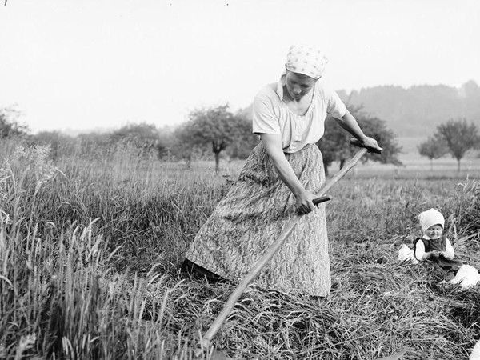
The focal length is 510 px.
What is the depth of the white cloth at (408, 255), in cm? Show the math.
Edge pixels: (397, 259), (416, 259)
Actual size ≈ 16.1 cm
Size in pixels = 416 − 397 = 19 px
Distance from the camera = focal length × actual size / size in pixels = 510 × 16.1 / 19 = 432.2 cm
